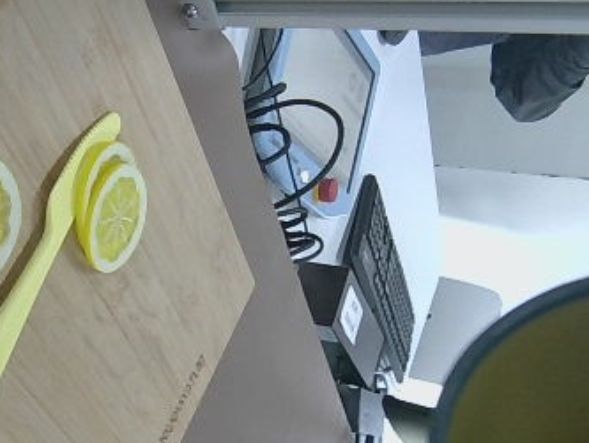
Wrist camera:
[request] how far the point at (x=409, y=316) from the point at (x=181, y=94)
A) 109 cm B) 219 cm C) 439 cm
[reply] A)
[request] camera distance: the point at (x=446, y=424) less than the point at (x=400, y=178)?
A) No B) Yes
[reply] B)
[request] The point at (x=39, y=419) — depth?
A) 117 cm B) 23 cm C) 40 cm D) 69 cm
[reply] C)
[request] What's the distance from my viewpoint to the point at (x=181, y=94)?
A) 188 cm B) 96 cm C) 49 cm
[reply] C)
